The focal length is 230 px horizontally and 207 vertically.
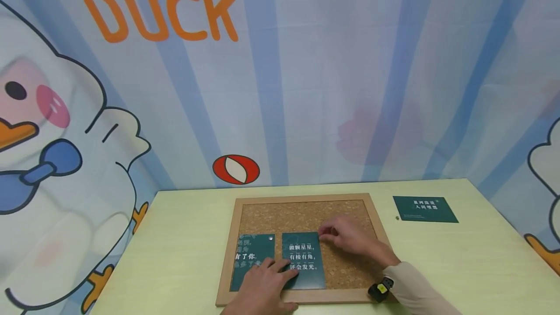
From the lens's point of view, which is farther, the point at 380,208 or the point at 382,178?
the point at 382,178

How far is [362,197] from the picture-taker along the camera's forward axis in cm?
66.9

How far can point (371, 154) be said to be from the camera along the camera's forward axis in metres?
0.66

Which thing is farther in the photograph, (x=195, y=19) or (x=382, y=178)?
(x=382, y=178)

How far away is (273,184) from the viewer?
2.407 ft

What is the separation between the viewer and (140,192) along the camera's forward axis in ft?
2.14

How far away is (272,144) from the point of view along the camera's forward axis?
2.023 feet

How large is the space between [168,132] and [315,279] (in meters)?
0.53

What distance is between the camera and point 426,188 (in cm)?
69.0

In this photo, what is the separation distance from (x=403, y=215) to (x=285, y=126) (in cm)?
42.2

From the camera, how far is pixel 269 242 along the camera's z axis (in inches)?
22.32

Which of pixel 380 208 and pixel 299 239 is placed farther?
pixel 380 208

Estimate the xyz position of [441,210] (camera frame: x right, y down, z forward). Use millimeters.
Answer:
(445, 163, 628)

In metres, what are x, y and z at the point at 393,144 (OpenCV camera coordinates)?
(0.310, -0.039, 0.622)

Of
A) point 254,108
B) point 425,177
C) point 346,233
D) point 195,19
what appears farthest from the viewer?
point 425,177

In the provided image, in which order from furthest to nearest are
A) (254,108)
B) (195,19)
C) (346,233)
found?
(254,108) > (346,233) > (195,19)

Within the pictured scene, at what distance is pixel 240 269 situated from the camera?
20.45 inches

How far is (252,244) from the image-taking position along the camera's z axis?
565mm

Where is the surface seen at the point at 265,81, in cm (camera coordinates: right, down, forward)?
(-3.2, -18.1, 48.9)

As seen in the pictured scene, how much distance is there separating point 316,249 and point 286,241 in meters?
0.08

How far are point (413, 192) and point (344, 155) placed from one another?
0.817ft

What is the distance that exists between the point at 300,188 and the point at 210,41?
0.49 meters

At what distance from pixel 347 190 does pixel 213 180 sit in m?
0.42
